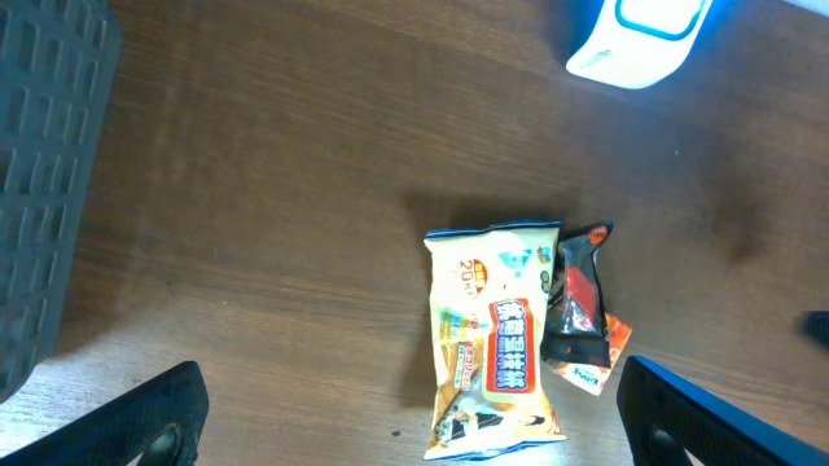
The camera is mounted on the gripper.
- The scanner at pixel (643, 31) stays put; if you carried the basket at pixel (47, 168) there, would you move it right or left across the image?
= right
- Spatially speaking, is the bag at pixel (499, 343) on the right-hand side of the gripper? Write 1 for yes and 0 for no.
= 1
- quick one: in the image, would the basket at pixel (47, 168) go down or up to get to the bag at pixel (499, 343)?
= down
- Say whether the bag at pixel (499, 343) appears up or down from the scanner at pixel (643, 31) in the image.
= down
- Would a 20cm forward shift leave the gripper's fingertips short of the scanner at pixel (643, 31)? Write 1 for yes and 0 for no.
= 1
